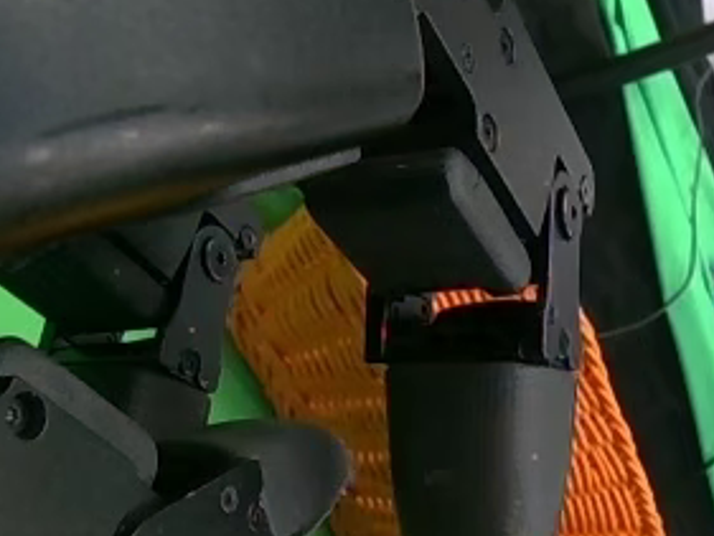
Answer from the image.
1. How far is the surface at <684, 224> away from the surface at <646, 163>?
about 8.6 cm
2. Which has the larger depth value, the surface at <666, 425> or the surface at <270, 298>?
the surface at <666, 425>
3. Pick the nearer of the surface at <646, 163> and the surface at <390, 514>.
the surface at <390, 514>
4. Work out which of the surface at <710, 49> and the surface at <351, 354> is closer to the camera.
the surface at <351, 354>
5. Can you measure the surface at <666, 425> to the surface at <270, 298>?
about 68.1 cm
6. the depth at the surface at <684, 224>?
about 91.5 cm
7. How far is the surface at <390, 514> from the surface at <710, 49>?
about 54.8 cm
